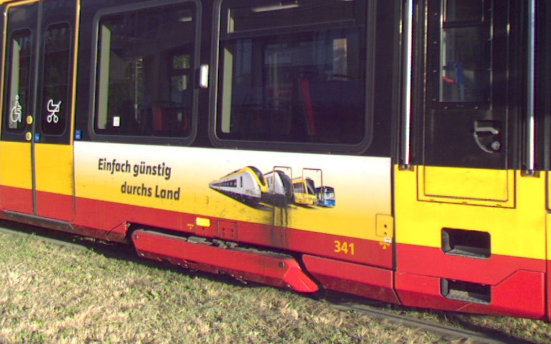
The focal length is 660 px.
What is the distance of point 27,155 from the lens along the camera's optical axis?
719 centimetres

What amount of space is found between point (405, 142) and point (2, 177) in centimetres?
512

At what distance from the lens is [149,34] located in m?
8.18

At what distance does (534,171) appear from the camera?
3.87 m

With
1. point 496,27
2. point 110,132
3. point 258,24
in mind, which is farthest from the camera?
point 110,132

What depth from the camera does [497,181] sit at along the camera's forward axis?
396cm

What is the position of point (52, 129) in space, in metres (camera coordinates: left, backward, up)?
(2.31, -6.74, 0.42)

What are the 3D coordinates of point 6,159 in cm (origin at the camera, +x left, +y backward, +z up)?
(306, -741, 14)

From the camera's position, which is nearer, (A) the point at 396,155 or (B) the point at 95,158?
(A) the point at 396,155

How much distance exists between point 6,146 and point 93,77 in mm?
1791

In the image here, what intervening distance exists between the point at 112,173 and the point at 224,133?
58.8 inches

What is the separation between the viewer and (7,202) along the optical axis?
748 centimetres

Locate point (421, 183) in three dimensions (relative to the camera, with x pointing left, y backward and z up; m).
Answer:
(-0.92, -4.21, -0.06)

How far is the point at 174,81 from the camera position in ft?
30.9

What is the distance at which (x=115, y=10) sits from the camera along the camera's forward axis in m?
6.07

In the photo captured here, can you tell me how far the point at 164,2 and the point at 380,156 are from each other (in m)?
2.58

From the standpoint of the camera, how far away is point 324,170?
15.3ft

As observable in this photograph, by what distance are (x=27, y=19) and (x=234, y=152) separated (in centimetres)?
338

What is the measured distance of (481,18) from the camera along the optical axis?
3975 mm

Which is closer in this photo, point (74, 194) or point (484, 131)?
point (484, 131)

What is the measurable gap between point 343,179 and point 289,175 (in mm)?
462

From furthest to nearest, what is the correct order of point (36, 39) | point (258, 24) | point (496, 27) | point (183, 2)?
point (36, 39) → point (183, 2) → point (258, 24) → point (496, 27)

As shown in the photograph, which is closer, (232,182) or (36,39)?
(232,182)
